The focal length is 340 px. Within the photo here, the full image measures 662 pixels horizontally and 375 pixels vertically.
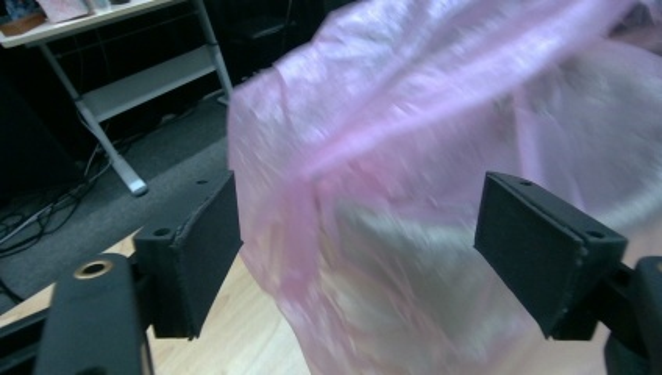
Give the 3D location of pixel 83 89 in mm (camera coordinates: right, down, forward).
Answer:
(-1187, -469, 1611)

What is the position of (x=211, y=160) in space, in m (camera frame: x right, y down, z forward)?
(-0.604, -0.139, 1.712)

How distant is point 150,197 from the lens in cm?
153.6

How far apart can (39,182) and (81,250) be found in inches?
15.93

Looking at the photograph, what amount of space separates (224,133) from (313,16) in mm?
852

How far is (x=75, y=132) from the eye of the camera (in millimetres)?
1608

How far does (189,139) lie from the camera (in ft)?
6.188

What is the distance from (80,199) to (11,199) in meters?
0.371

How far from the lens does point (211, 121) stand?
2022mm

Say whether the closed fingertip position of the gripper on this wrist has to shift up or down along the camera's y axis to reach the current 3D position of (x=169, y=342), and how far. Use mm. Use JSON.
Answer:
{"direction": "down", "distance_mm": 141}

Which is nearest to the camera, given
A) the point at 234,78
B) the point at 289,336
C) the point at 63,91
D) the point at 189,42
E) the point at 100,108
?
the point at 289,336

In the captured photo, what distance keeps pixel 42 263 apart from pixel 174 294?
65.66 inches

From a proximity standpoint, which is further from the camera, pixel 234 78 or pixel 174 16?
pixel 234 78

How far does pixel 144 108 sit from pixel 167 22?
499 millimetres

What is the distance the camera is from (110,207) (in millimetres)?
1518

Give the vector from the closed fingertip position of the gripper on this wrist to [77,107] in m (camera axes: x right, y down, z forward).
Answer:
(-1.162, -0.373, 1.411)

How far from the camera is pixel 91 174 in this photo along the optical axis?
67.06 inches

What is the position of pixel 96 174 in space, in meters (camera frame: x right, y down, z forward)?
(-1.188, -0.068, 1.700)

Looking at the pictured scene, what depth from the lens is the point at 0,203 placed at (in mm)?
1611

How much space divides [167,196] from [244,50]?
43.05 inches

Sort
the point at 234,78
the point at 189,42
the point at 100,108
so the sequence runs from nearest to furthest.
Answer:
the point at 100,108 → the point at 189,42 → the point at 234,78

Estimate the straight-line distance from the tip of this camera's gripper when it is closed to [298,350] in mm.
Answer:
235

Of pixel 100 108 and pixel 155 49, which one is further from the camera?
pixel 155 49

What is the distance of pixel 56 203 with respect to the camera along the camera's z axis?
1.569 meters

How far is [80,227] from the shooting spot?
1.439 meters

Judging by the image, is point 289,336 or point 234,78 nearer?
point 289,336
